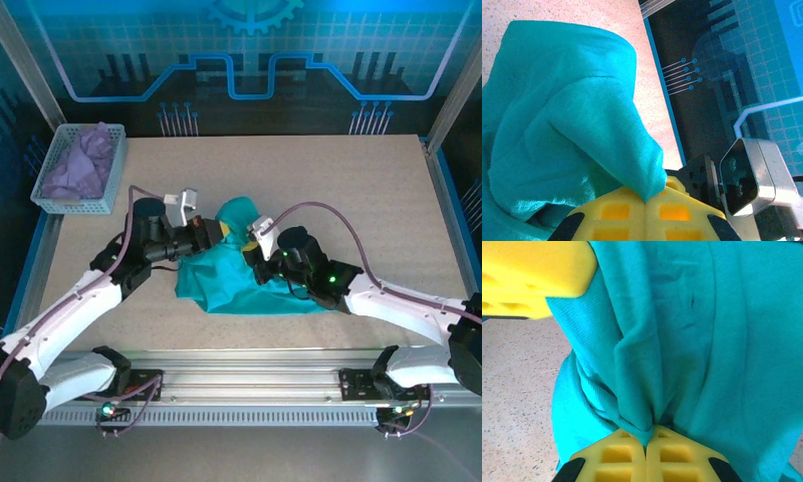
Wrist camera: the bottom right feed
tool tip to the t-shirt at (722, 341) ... 0.059 m
